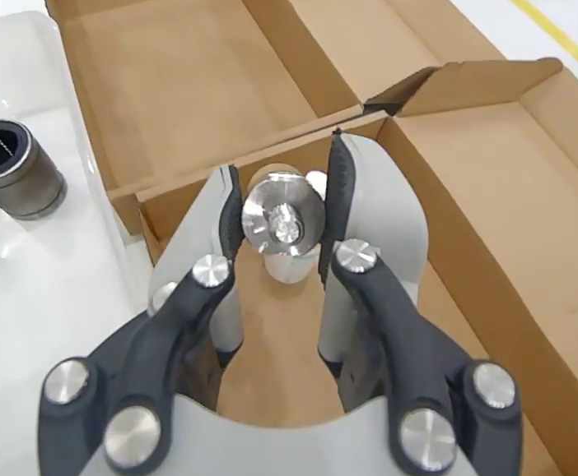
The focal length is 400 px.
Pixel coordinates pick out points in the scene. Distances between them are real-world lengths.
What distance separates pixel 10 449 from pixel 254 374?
6.40 inches

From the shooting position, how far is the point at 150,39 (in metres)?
0.396

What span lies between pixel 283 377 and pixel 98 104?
0.960 ft

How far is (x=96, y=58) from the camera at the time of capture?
0.380 metres

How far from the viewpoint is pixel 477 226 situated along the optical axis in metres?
0.285

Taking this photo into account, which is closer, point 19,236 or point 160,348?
point 160,348

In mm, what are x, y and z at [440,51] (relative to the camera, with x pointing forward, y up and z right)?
(448, 229, 186)

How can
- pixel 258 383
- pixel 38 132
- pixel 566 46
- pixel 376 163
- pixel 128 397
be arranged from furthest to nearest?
pixel 566 46, pixel 38 132, pixel 258 383, pixel 376 163, pixel 128 397

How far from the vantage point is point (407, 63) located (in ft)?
1.299

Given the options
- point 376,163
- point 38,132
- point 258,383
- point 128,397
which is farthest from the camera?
point 38,132

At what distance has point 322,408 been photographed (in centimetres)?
29.7

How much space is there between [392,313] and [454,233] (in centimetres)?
24.8

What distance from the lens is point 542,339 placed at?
0.873 feet

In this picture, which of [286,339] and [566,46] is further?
[566,46]

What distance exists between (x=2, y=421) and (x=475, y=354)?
1.109 feet

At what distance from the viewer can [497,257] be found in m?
0.278

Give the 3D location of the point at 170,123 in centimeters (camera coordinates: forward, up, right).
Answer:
(36.3, 10.7, -11.4)

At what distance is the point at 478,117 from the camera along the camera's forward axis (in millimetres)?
359

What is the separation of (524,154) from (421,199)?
0.131 m

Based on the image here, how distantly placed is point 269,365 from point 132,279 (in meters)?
0.122

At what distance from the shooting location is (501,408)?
0.230 ft

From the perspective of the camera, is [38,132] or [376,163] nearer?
[376,163]

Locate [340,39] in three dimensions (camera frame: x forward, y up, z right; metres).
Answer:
(0.354, 0.192, 0.048)
